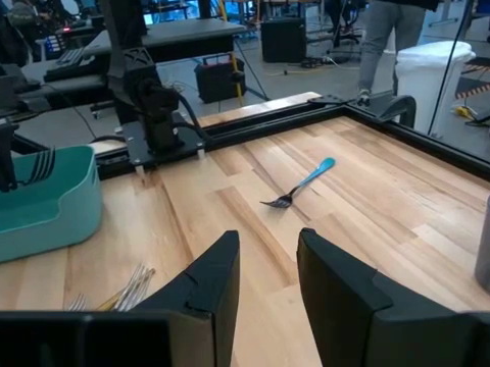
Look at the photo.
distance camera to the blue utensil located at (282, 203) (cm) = 43.4
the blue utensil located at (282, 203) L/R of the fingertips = right
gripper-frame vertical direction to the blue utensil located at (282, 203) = down
